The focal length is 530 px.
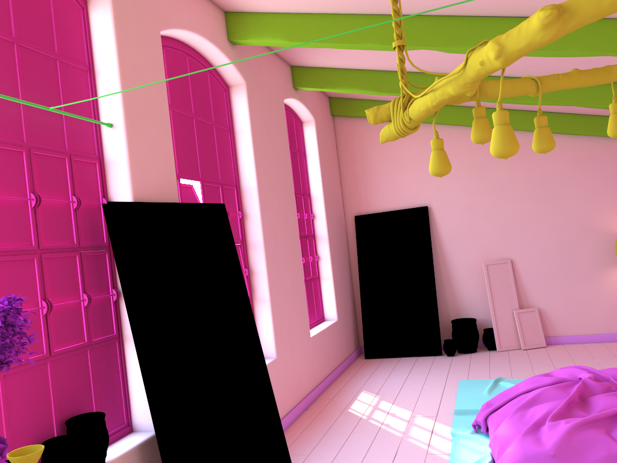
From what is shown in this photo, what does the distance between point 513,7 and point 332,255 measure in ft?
14.0

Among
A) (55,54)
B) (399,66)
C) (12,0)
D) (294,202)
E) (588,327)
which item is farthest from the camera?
(588,327)

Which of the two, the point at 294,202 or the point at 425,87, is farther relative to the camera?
the point at 294,202

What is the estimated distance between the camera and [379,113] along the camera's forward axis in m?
2.67

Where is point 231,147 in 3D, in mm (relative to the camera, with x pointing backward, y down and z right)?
(-5442, -919, -782)

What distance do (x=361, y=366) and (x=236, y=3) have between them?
5.05m

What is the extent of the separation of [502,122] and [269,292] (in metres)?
3.78

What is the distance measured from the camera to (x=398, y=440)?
4.72 metres

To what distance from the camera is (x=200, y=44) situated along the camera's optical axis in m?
4.83

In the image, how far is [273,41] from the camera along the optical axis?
5017 millimetres

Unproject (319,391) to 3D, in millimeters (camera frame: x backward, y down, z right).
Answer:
(-6422, 1848, 134)

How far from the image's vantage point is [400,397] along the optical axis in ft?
19.6

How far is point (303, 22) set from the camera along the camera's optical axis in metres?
4.89

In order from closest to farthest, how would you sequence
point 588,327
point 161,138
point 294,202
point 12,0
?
point 12,0, point 161,138, point 294,202, point 588,327

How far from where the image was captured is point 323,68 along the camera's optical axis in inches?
265

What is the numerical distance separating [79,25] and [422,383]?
518 cm

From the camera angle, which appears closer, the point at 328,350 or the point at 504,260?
the point at 328,350

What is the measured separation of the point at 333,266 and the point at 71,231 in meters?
4.83

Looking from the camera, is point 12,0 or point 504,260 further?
point 504,260

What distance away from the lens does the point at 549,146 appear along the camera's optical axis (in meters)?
2.45

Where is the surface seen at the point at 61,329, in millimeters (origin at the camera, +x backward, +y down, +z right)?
(-3063, 526, -1414)

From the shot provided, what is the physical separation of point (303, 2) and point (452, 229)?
14.8 ft

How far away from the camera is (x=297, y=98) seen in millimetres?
7003
